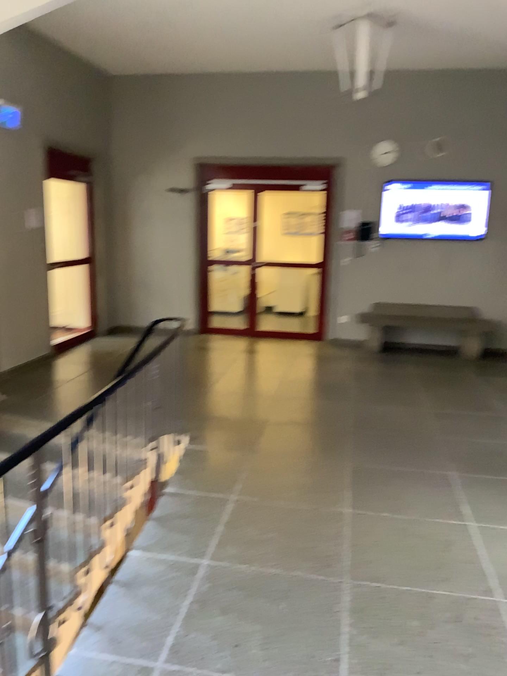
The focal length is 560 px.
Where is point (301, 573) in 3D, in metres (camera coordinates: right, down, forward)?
(0.23, 1.14, 2.64)

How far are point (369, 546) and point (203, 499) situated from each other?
1.00m

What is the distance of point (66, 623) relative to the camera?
2.02 metres

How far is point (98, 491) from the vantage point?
3975 mm

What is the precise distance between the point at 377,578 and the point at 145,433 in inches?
92.1

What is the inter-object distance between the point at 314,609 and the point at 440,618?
0.53 meters

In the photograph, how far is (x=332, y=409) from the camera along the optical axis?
16.1ft

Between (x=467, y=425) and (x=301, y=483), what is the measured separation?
1.80m

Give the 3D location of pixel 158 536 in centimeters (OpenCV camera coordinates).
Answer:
(-49, 106, 290)

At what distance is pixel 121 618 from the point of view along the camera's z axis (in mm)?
2318

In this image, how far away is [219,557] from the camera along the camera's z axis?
2.75 m

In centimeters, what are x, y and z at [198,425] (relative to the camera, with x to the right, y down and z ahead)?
(-43, 75, 448)

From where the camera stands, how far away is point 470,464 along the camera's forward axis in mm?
3857

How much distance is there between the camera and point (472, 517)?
318 cm

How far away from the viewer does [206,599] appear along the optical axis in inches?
96.3

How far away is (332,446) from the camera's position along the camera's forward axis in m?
4.14

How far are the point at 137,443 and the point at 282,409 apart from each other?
4.21 ft
